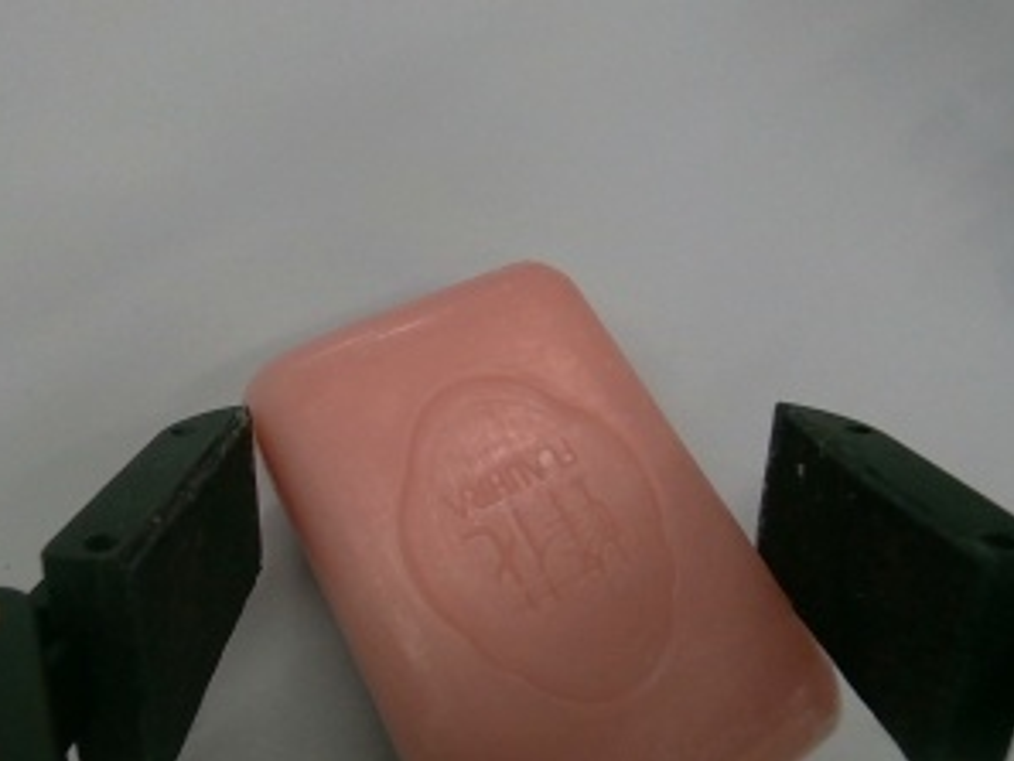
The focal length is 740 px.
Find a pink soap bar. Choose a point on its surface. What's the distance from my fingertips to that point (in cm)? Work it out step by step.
Where the fingertips would meet: pixel (497, 459), depth ≈ 11.4 cm
Pink soap bar: pixel (592, 660), depth ≈ 8.7 cm
Ahead = object depth - fingertip depth = 8.7 - 11.4 = -2.7 cm
Right of the fingertips ≈ 0.9 cm
Down from the fingertips ≈ 2.2 cm
Total distance = sqrt(ahead^2 + right^2 + down^2) = sqrt((-2.7)^2 + 0.9^2 + 2.2^2) = 3.6 cm
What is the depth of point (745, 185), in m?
0.154
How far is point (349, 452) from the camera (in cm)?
9.6
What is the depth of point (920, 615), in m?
0.070
